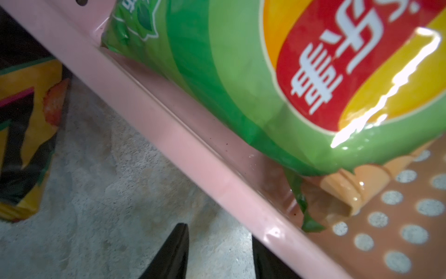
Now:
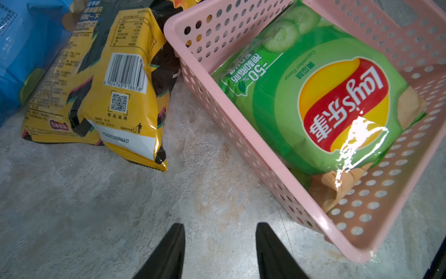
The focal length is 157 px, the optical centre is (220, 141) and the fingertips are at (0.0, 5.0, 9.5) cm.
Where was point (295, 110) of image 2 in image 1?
[257, 44]
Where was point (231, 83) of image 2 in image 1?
[125, 14]
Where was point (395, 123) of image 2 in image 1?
out of view
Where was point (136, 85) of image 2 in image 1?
out of view
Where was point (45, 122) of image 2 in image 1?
out of view
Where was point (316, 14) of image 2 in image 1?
out of view
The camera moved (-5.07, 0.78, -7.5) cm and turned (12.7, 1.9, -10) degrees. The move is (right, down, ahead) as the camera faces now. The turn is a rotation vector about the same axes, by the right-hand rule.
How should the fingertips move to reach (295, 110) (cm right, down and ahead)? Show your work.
In image 1: (257, 44)
Lens distortion: small
With the camera's turn undone = (257, 44) rotated by (-12.7, -1.9, 10) degrees = (260, 94)
Parallax in x = 260 − 295 = -35 px
Pixels from centre = 260 − 220 = 40 px
Depth = (focal length × move right − pixels from centre × move ahead) ÷ parallax = (157 × (-5.07) − 40 × (-7.5)) ÷ (-35) = (-795.99 − (-300)) ÷ (-35) = -495.99 ÷ (-35) = 14.2 cm
Right of the camera = (x − centre x) × depth ÷ focal length = (295 − 220) × 14.2 ÷ 157 = 6.8 cm
Down from the camera = (y − centre y) × depth ÷ focal length = (110 − 141) × 14.2 ÷ 157 = -2.8 cm
From the fingertips = (right, down, depth) − fingertips = (6.8, -2.8, 14.2) − (0.0, 5.0, 9.5) = (6.8, -7.8, 4.7) cm
Is that point where the fingertips would close? no
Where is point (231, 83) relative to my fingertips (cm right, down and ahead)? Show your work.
In image 1: (125, 14)
Lens distortion: small
With the camera's turn undone = (125, 14) rotated by (-12.7, -1.9, 10) degrees = (150, 50)
Parallax in x = 150 − 231 = -81 px
Pixels from centre = 150 − 220 = -70 px
Depth = (focal length × move right − pixels from centre × move ahead) ÷ parallax = (157 × (-5.07) − (-70) × (-7.5)) ÷ (-81) = (-795.99 − 525) ÷ (-81) = -1320.99 ÷ (-81) = 16.3 cm
Right of the camera ≈ 1.2 cm
Down from the camera ≈ -5.7 cm
From the fingertips = (right, down, depth) − fingertips = (1.2, -5.7, 16.3) − (0.0, 5.0, 9.5) = (1.2, -10.7, 6.8) cm
Is that point where the fingertips would close? no
